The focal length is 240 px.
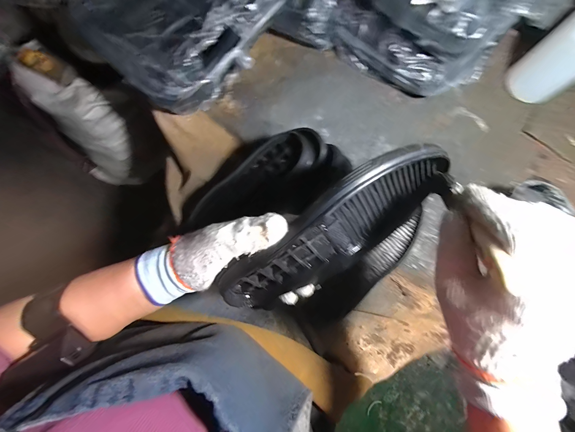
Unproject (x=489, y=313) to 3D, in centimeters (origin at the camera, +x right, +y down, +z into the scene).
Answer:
(14.1, 6.8, 17.1)

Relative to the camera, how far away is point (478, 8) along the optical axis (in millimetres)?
348

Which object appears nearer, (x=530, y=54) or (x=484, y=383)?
(x=484, y=383)

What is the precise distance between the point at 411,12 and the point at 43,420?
609 millimetres

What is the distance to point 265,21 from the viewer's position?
42.2 cm

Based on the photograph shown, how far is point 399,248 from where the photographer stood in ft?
1.433

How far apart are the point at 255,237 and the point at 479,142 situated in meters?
0.514

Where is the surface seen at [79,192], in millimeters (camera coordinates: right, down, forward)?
(-895, -103, 1051)

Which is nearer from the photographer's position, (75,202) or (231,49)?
(231,49)

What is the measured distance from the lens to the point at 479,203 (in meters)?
0.187

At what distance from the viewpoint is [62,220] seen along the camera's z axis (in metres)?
1.057

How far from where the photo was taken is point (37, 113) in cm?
71.5

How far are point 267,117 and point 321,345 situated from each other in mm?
423

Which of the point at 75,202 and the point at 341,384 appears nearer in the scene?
the point at 341,384

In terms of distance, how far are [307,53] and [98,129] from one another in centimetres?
60.2

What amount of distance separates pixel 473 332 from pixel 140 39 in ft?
1.900

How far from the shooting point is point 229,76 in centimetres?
48.1

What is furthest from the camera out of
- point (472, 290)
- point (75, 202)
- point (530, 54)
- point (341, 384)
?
point (75, 202)

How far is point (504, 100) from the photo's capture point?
497 mm

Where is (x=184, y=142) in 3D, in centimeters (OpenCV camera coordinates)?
(-20.1, -14.3, 47.7)

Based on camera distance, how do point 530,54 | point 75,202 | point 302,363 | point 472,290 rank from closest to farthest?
point 472,290 < point 302,363 < point 530,54 < point 75,202

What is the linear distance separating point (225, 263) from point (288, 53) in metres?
0.470

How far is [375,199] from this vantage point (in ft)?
0.806
